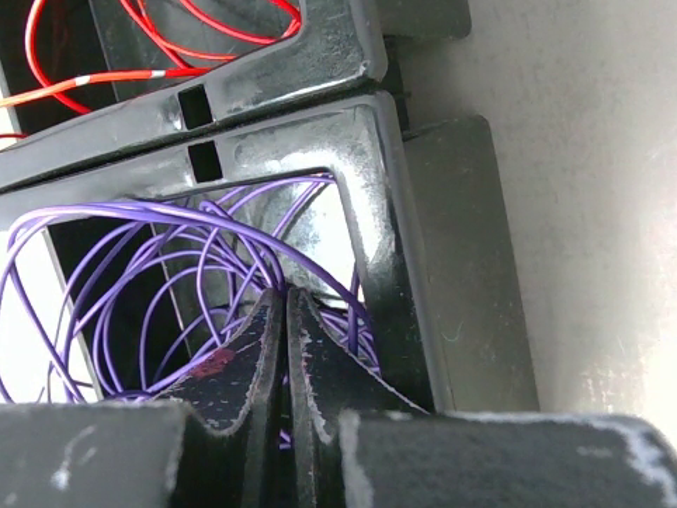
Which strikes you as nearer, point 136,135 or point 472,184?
point 136,135

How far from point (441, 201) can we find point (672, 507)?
7.8cm

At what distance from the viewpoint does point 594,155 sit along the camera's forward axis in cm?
13.6

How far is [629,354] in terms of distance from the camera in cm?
14.7

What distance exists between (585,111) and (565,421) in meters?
0.12

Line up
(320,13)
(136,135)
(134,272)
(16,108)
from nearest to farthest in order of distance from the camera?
(320,13) → (136,135) → (16,108) → (134,272)

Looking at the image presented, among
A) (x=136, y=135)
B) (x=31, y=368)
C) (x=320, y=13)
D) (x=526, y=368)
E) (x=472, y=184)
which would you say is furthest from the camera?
(x=31, y=368)

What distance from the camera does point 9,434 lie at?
32mm

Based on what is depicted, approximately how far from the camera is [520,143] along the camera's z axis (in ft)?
0.47

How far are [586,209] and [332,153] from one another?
8.8 cm

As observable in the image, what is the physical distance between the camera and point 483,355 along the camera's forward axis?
0.12 meters

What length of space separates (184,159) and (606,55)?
0.324 feet

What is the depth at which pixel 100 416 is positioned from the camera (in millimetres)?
34

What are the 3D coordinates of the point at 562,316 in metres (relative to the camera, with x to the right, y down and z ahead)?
(0.060, 0.017, 0.153)

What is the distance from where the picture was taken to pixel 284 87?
0.269 feet

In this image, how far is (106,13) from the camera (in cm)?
20.4

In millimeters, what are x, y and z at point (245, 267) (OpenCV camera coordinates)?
(-34, 5, 199)

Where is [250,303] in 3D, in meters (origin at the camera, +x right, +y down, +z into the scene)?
(-0.033, 0.019, 0.208)

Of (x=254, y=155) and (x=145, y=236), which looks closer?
(x=254, y=155)

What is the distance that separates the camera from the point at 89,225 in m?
0.20

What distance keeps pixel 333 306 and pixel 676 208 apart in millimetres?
101

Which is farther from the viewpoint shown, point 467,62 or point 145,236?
point 145,236

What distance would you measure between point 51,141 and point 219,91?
0.182ft
